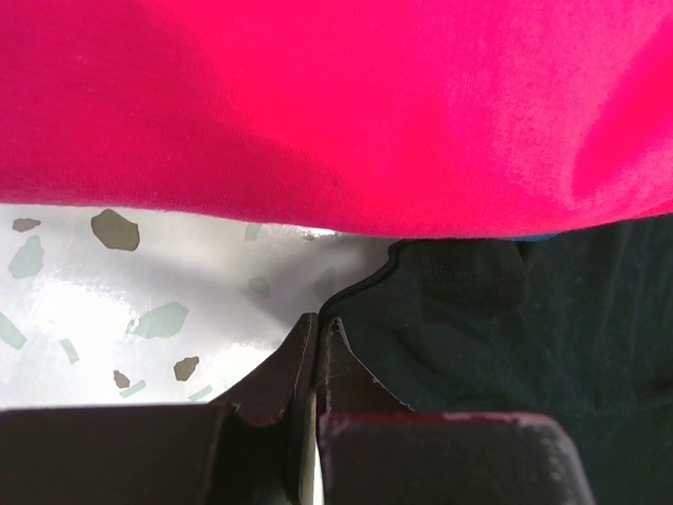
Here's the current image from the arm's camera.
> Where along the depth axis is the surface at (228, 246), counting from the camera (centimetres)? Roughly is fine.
18 cm
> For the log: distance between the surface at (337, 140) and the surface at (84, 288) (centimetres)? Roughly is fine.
14 cm
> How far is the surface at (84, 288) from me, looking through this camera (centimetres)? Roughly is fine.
16 cm
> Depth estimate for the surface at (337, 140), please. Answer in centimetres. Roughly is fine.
7 cm
